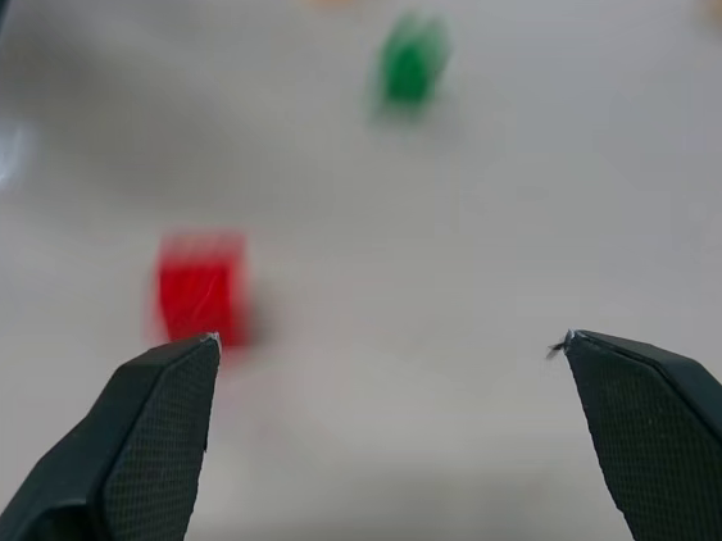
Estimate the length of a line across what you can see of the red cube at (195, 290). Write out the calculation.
True span ≈ 2.9 cm
Edges: (158, 290), (244, 290)
Span in the image = 244 - 158 = 86 px
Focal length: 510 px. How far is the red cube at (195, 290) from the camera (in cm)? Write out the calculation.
Depth = focal length · true span / span in the image = 510 · 2.9 / 86 = 17.2 cm
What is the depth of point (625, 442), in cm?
8.0
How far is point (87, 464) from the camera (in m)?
0.058
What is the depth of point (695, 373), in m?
0.072
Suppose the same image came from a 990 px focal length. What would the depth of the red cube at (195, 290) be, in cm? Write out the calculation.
Depth = focal length · true span / span in the image = 990 · 2.9 / 86 = 33.4 cm
